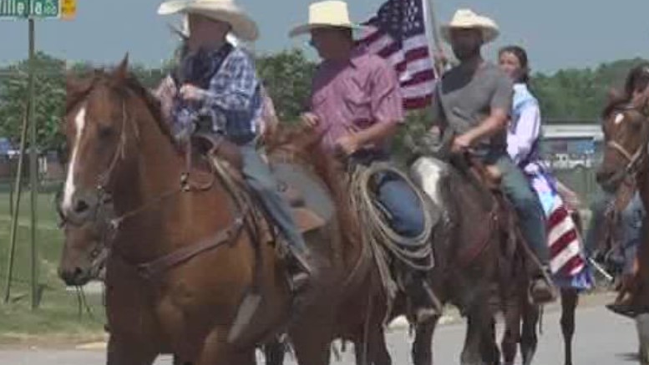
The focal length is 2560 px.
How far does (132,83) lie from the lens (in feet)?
42.1

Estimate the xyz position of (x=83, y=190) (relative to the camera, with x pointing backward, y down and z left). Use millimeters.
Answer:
(-12356, 40, 1162)

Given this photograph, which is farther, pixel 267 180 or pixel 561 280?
pixel 561 280

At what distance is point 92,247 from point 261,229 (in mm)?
1247

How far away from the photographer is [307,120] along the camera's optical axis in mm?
15720

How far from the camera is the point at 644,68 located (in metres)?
18.2

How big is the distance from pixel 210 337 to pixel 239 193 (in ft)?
2.66

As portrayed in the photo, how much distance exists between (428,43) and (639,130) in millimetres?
2589

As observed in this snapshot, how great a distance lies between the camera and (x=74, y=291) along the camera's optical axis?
1224 inches

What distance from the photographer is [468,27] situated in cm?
1795

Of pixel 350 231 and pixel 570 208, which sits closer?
pixel 350 231

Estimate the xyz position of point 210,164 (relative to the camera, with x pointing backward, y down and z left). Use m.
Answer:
(-13.35, -0.09, 0.59)

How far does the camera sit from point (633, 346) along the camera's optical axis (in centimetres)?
2603

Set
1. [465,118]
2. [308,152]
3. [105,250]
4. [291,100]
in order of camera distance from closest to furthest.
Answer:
[105,250], [308,152], [465,118], [291,100]

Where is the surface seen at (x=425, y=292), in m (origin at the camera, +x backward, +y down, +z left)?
(-16.58, 0.71, -0.65)

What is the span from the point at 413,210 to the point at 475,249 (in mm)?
1246

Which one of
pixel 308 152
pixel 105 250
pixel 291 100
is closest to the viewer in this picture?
pixel 105 250

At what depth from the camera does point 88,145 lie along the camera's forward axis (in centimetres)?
1246

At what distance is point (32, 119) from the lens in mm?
29664

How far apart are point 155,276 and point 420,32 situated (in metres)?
6.82

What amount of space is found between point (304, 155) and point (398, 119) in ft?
4.87

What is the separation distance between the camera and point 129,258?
1293cm

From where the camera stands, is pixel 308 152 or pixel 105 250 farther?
pixel 308 152
